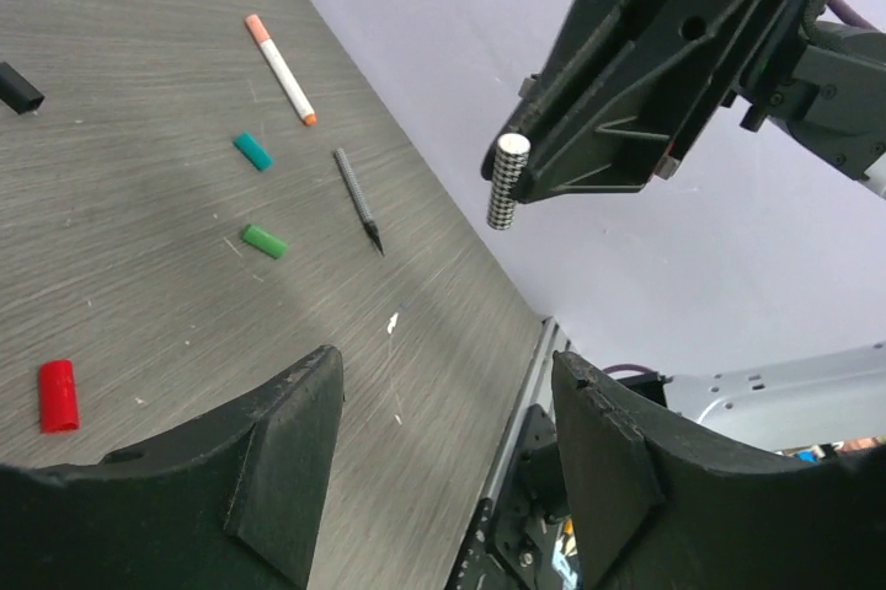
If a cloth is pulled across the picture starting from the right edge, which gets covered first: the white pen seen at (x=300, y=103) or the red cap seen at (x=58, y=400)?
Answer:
the white pen
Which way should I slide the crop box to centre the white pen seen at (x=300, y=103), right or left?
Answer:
left
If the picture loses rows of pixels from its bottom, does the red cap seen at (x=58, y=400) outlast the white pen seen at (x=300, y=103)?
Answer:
no
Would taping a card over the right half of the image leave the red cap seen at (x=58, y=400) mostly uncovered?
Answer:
yes
